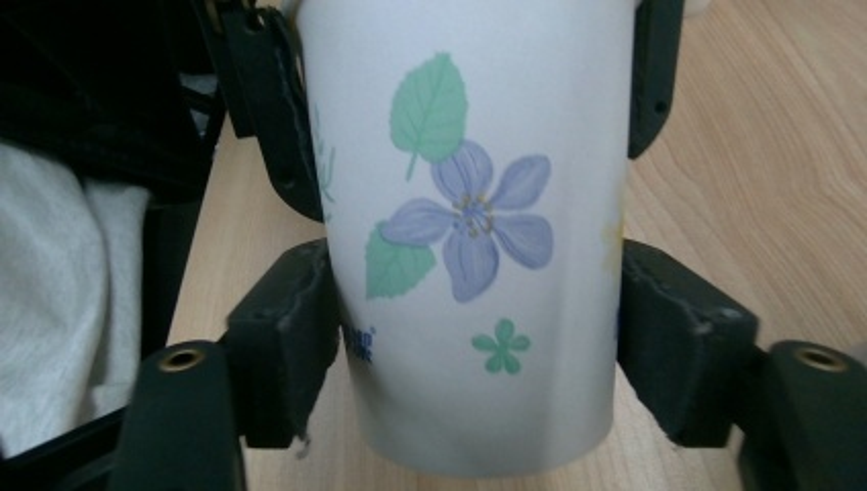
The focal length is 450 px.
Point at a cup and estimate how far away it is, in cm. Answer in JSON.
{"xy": [467, 91], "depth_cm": 5.7}
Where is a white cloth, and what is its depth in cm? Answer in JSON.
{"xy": [70, 219], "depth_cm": 24.9}
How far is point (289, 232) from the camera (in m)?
0.23
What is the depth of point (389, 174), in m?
0.06
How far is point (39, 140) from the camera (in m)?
0.27
